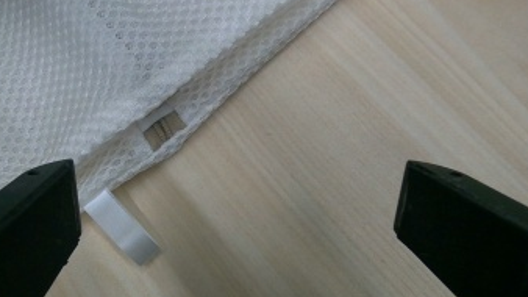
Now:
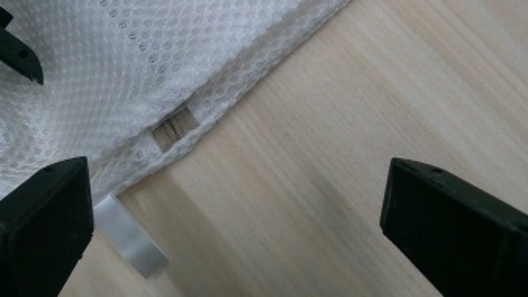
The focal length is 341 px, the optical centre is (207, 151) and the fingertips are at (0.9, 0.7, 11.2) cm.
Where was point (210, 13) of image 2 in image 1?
[193, 16]
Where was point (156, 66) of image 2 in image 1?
[143, 64]
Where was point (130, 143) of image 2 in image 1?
[119, 137]
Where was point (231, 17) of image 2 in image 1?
[213, 21]
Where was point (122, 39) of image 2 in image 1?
[109, 38]
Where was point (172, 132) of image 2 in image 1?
[161, 132]
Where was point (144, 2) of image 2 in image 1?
[131, 5]
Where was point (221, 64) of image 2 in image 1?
[203, 63]
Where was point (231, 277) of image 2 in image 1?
[220, 265]
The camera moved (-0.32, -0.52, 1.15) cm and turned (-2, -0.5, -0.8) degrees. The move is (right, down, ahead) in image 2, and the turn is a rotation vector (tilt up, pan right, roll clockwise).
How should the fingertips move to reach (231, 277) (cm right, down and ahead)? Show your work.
Match in image 1: (220, 265)
Lens distortion: small
Without the rotation = (220, 265) rotated by (2, 0.5, 0.8) degrees = (221, 252)
Parallax in y = 252 - 277 = -25 px
Pixels from centre = 252 - 151 = 101 px
Depth = (focal length * move down - pixels from centre * move ahead) / parallax = (341 * (-0.52) - 101 * 1.15) / (-25) = (-177.32 - 116.15) / (-25) = -293.47 / (-25) = 11.7 cm
Right of the camera = (x - centre x) * depth / focal length = (231 - 207) * 11.7 / 341 = 0.8 cm
Down from the camera = (y - centre y) * depth / focal length = (277 - 151) * 11.7 / 341 = 4.3 cm
Offset = (right, down, depth) - fingertips = (0.8, 4.3, 11.7) - (0.9, 0.7, 11.2) = (-0.1, 3.6, 0.5) cm
Would closing now pinch that exact spot? no
